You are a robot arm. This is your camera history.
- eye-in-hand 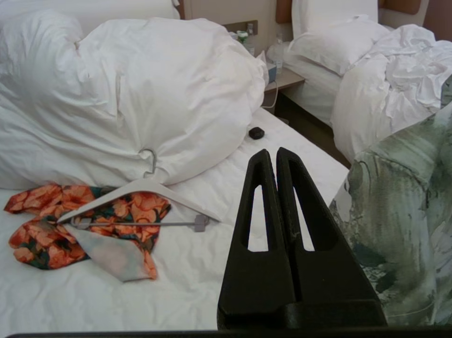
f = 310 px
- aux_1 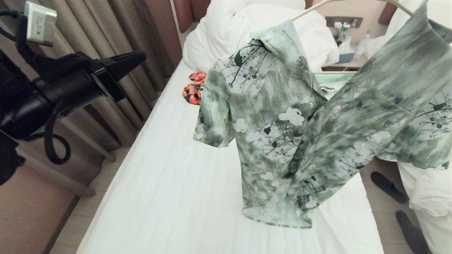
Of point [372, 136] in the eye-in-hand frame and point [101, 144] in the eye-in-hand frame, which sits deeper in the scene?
Point [372, 136] in the eye-in-hand frame, by depth.
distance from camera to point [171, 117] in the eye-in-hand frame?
It's roughly 93.0 cm from the lens.
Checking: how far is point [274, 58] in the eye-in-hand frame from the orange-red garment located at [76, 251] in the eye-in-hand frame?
roughly 158.7 cm
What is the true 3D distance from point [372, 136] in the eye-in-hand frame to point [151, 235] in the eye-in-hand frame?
That's roughly 106.6 cm.
